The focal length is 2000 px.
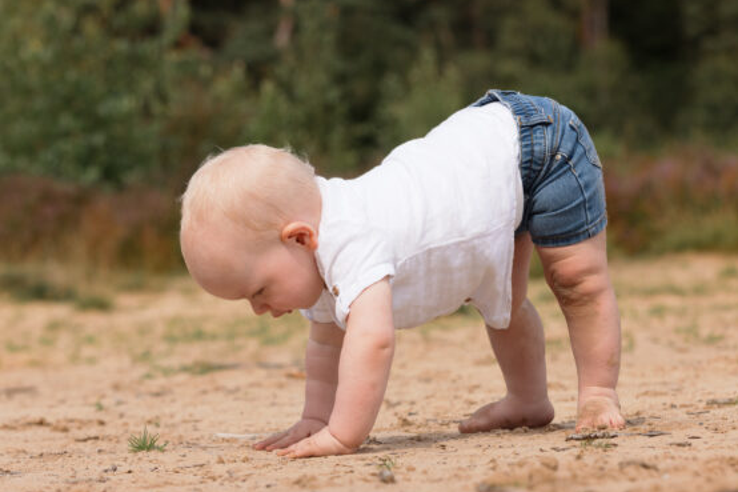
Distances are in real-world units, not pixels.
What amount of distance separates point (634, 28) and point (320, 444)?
188 feet

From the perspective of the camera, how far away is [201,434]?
6.99 meters

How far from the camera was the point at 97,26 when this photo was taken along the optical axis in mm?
30564

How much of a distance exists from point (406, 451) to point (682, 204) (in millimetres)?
18909

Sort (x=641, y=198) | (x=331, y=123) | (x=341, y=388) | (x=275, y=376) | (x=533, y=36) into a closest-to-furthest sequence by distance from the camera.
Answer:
(x=341, y=388), (x=275, y=376), (x=641, y=198), (x=331, y=123), (x=533, y=36)

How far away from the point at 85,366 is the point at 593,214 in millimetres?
6598

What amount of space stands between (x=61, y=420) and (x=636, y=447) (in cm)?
360

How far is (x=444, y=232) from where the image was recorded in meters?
5.35

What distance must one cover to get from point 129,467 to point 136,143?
23.8m

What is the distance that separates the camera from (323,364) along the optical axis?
19.7ft

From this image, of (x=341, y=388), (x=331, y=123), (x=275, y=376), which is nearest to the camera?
(x=341, y=388)

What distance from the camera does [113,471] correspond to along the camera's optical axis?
5174mm

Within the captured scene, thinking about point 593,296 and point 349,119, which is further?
point 349,119

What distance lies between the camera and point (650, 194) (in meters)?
23.9

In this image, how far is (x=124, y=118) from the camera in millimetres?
28282

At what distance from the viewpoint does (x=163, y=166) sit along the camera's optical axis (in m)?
30.4

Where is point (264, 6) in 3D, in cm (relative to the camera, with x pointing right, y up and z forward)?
(-283, 648, 5416)

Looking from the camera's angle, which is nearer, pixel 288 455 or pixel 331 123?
pixel 288 455

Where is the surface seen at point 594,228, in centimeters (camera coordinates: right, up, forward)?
(66, 5, 582)

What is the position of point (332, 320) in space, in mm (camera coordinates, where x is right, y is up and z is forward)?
(-107, -218, 5858)

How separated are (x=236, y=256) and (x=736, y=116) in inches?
1785

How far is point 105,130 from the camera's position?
2856 cm

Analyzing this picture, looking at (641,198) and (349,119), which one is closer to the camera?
(641,198)
